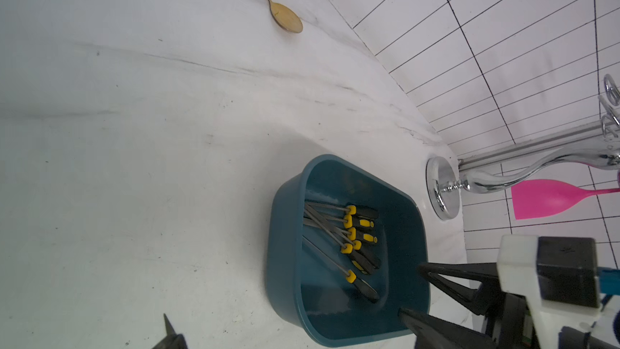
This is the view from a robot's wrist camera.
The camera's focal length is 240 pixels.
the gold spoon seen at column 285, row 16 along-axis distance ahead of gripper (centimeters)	33
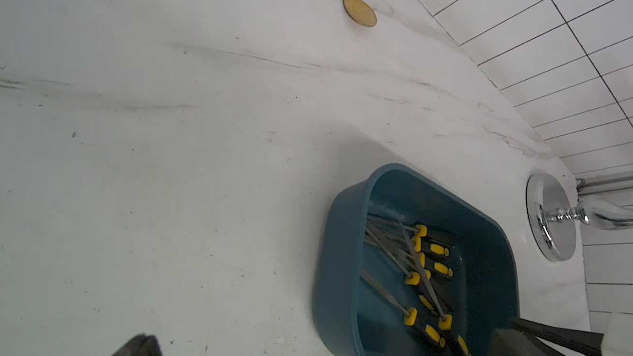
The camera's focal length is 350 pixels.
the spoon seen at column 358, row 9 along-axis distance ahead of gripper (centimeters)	40
